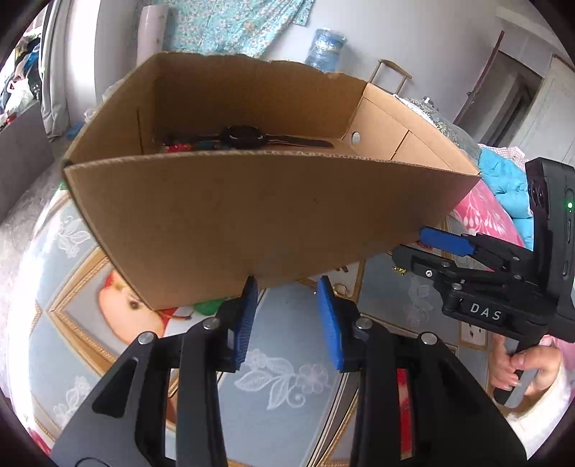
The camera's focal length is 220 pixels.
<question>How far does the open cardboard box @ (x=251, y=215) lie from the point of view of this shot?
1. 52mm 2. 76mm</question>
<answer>2</answer>
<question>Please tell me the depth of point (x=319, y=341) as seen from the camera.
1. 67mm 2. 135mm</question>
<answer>2</answer>
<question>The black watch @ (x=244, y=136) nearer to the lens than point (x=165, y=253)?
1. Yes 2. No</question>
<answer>2</answer>
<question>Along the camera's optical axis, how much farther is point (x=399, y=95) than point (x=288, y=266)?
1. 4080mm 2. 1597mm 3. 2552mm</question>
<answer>2</answer>
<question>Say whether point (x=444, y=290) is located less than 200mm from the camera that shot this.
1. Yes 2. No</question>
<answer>1</answer>
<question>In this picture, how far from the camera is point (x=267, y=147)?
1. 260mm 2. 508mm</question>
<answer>1</answer>
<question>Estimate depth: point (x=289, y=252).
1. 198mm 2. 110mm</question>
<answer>2</answer>
